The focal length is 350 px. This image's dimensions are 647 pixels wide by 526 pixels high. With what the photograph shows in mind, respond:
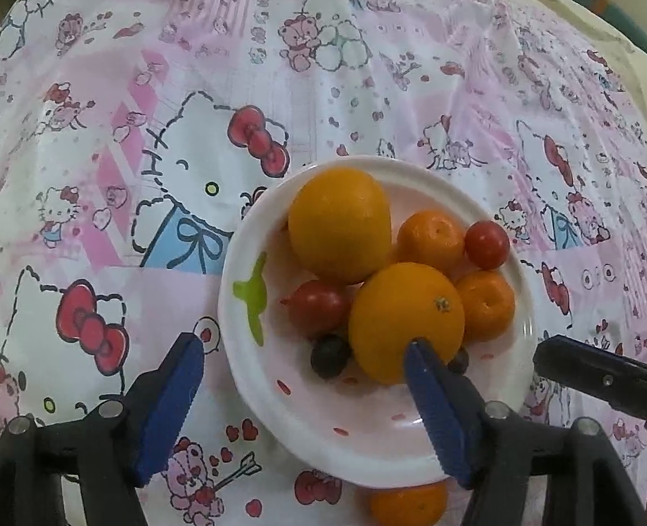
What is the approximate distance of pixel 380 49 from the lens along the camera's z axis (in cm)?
29.9

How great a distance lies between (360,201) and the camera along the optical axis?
16.6 centimetres

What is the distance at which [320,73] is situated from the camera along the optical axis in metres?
0.252

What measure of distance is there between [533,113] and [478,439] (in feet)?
1.256

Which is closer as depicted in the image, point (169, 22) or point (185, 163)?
point (185, 163)

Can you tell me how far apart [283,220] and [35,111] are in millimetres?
203

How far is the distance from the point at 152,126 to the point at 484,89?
0.334 metres

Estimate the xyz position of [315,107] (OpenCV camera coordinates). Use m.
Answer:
(-0.005, -0.116, 0.241)

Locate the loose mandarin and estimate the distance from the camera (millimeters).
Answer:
(408, 507), 138 millimeters

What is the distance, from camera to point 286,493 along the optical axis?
15.0cm

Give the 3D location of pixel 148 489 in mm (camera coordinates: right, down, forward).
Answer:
(-82, 110, 123)

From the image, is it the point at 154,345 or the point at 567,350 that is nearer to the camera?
the point at 567,350

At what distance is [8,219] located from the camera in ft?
0.456

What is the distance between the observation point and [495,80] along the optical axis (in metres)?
0.329

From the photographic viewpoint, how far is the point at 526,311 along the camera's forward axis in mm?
203

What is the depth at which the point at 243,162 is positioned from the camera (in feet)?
0.687

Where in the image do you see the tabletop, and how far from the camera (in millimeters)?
(188,59), 220 millimeters

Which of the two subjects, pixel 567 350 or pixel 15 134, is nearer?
pixel 567 350

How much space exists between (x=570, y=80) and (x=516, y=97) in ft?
0.743
